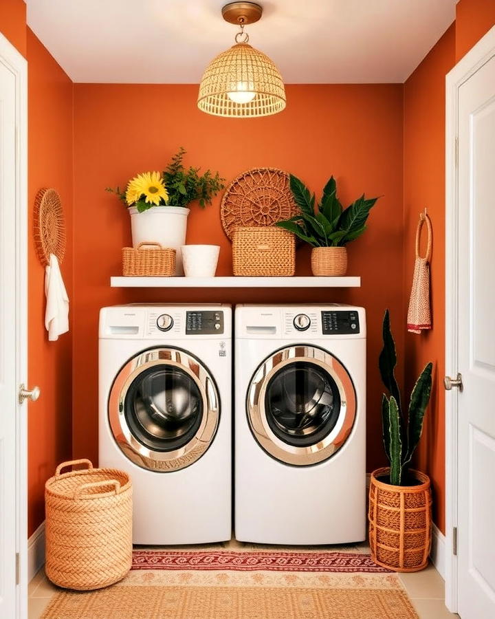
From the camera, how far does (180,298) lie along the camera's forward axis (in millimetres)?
3596

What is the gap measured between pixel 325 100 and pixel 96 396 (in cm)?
218

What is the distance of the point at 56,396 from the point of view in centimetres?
325

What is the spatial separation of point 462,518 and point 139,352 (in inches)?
63.4

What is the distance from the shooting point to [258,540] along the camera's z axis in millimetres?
3027

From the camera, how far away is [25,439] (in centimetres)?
226

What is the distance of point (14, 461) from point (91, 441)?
1367 millimetres

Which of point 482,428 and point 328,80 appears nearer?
point 482,428

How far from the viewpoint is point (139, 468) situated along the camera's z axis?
2984 mm

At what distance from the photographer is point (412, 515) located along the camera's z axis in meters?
2.81

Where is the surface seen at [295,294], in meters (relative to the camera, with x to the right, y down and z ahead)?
(0.28, -0.09, 3.58)

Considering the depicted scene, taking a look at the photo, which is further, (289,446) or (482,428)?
(289,446)

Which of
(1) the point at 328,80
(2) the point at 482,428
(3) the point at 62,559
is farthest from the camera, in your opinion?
(1) the point at 328,80

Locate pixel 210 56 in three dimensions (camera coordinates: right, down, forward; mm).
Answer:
(-186, -1281, 3096)

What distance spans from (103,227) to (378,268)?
5.31 feet

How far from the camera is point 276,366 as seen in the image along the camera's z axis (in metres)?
3.00

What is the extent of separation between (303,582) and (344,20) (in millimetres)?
2489

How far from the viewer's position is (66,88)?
339 centimetres

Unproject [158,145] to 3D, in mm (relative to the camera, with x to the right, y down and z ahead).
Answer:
(-515, -948, 3539)

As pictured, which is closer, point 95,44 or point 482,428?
point 482,428

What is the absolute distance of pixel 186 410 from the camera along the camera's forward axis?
303cm

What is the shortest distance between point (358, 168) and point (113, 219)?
1.46 metres

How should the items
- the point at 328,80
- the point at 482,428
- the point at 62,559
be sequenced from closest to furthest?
1. the point at 482,428
2. the point at 62,559
3. the point at 328,80
